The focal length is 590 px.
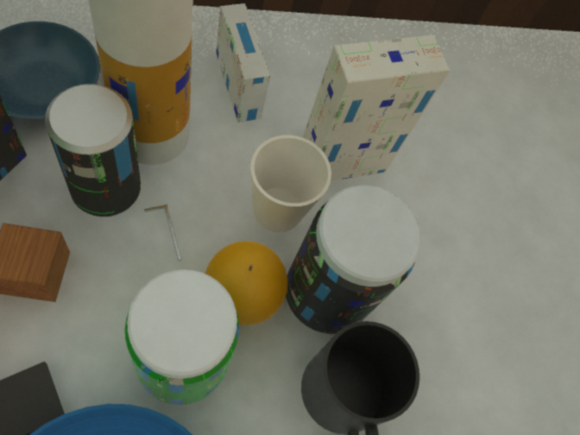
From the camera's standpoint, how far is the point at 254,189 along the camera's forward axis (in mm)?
520

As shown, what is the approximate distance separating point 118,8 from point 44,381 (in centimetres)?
29.8

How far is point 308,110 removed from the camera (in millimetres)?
646

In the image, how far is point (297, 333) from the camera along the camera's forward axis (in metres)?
0.537

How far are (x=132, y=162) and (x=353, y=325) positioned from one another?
231 mm

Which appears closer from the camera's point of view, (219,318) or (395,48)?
(219,318)

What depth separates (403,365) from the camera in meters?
0.472

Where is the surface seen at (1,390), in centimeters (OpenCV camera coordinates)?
(-23.1, 13.8, 46.7)

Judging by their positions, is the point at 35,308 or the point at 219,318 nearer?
the point at 219,318

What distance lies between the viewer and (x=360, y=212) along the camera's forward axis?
435mm

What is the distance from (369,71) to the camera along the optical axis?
1.520 feet

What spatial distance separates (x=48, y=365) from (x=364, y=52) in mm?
366

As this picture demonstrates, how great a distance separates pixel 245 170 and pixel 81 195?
0.165m

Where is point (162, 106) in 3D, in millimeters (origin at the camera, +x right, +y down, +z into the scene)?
(-109, -95, 504)

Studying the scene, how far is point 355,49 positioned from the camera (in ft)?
1.543

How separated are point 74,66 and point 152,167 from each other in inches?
5.56

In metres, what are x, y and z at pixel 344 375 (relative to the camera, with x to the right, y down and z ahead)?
(0.049, 0.141, 0.524)

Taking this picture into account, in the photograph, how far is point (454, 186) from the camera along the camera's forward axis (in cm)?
63.5

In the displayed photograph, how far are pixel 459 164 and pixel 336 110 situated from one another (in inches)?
8.67

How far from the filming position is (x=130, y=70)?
17.96 inches
